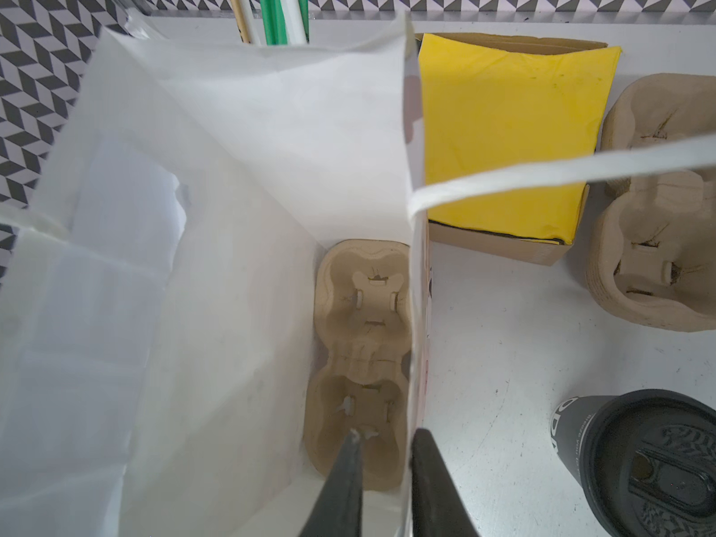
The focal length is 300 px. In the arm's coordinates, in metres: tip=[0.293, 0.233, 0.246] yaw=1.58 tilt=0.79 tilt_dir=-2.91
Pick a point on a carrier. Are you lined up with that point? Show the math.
Carrier: pixel (360, 348)
Going straight down, the gripper lands at: (419, 402)
Gap right in the picture ≈ -0.045 m
Gap up in the picture ≈ 0.045 m
Picture right, in the arm's axes = (cos(yaw), sin(yaw)) = (cos(1.58), sin(1.58)) = (-0.009, 1.000)
Picture up, in the arm's axes = (-sin(yaw), cos(yaw)) = (-1.000, -0.009)
Move = gap right * picture right + gap up * picture up = -0.045 * (-0.009, 1.000) + 0.045 * (-1.000, -0.009) = (-0.045, -0.045) m
New position = tip + move = (0.293, 0.233) + (-0.045, -0.045) = (0.248, 0.188) m
Length of the move = sqrt((-0.045)^2 + (-0.045)^2) = 0.064 m
Lined up (within 0.02 m)? 0.064 >= 0.02, so no
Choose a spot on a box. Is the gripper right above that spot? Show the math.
Box: pixel (509, 139)
Going straight down, the gripper lands at: (419, 402)
Gap right in the picture ≈ 0.107 m
Gap up in the picture ≈ 0.245 m
Picture right, in the arm's axes = (cos(yaw), sin(yaw)) = (cos(1.58), sin(1.58)) = (-0.009, 1.000)
Picture up, in the arm's axes = (-sin(yaw), cos(yaw)) = (-1.000, -0.009)
Move = gap right * picture right + gap up * picture up = 0.107 * (-0.009, 1.000) + 0.245 * (-1.000, -0.009) = (-0.246, 0.105) m
New position = tip + move = (0.293, 0.233) + (-0.246, 0.105) = (0.047, 0.338) m
Length of the move = sqrt((-0.246)^2 + 0.105^2) = 0.267 m
Lined up (within 0.02 m)? 0.267 >= 0.02, so no
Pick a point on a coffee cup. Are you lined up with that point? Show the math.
Coffee cup: pixel (573, 436)
Going straight down, the gripper lands at: (419, 402)
Gap right in the picture ≈ 0.113 m
Gap up in the picture ≈ -0.016 m
Picture right, in the arm's axes = (cos(yaw), sin(yaw)) = (cos(1.58), sin(1.58)) = (-0.009, 1.000)
Picture up, in the arm's axes = (-sin(yaw), cos(yaw)) = (-1.000, -0.009)
Move = gap right * picture right + gap up * picture up = 0.113 * (-0.009, 1.000) + (-0.016) * (-1.000, -0.009) = (0.015, 0.113) m
New position = tip + move = (0.293, 0.233) + (0.015, 0.113) = (0.308, 0.346) m
Length of the move = sqrt(0.015^2 + 0.113^2) = 0.114 m
Lined up (within 0.02 m)? 0.114 >= 0.02, so no
